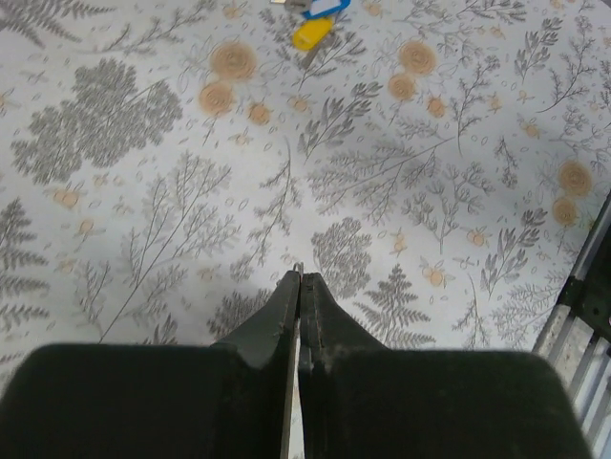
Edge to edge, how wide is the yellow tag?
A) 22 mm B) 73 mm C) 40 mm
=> A
